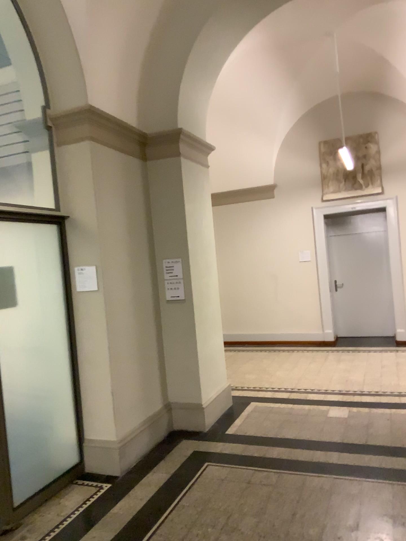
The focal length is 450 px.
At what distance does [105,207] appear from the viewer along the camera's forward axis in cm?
388

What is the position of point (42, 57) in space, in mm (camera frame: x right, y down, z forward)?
(-1310, -1703, 3664)

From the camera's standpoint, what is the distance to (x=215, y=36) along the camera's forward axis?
179 inches

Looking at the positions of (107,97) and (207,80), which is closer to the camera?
(107,97)

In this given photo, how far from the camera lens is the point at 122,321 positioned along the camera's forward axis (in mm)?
3910

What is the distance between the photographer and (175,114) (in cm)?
447

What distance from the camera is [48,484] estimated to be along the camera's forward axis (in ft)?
11.3

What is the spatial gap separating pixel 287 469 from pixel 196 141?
10.5ft

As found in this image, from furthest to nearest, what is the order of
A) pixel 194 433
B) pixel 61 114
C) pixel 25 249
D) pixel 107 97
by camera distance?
pixel 194 433, pixel 107 97, pixel 61 114, pixel 25 249

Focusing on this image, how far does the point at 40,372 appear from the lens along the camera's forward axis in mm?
3449

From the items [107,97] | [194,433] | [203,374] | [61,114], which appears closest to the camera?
[61,114]

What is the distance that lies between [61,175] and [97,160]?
0.33m

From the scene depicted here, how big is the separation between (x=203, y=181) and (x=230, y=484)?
117 inches

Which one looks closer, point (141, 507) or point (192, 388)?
point (141, 507)

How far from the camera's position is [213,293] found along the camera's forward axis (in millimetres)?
4980

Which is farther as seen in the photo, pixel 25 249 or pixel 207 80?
pixel 207 80

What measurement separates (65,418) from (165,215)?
2.08m

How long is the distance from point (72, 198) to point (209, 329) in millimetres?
2062

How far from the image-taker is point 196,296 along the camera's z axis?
469cm

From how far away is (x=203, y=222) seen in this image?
16.2 ft

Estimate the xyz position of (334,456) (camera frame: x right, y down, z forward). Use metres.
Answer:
(1.06, 1.55, 3.60)

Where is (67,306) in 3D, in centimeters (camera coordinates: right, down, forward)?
(-117, 36, 388)

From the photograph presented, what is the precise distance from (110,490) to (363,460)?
197 centimetres
